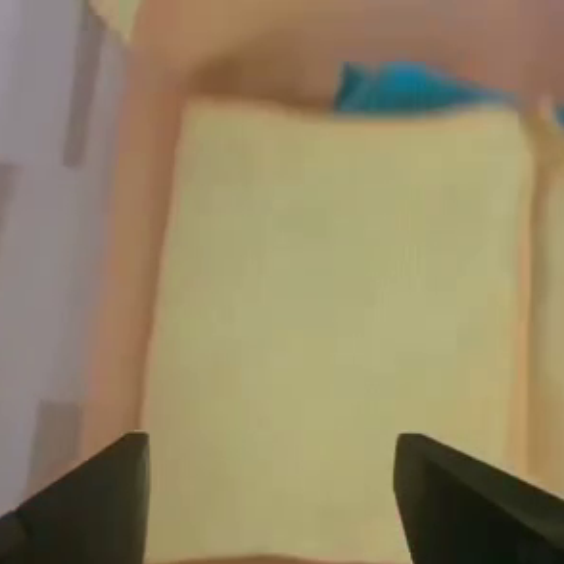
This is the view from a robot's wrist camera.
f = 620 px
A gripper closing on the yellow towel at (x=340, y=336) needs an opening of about 12 centimetres.
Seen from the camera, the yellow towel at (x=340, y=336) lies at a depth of 21 centimetres.
